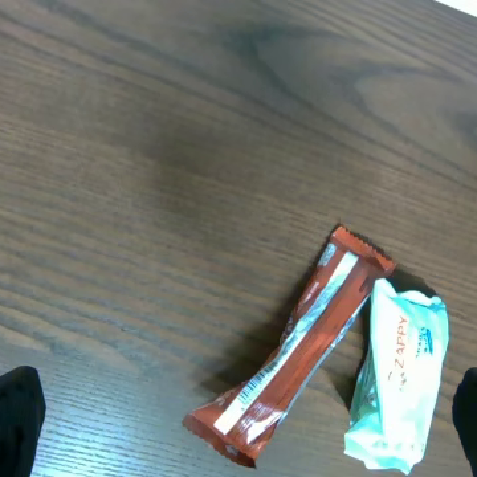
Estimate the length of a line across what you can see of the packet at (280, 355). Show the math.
Actual span ≈ 17.2 cm
Endpoints: (215, 448), (362, 240)
Apparent span = √((362 - 215)² + (448 - 240)²) = 255 px
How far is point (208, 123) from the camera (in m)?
0.32
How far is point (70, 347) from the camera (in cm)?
27.7
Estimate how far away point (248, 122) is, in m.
0.32
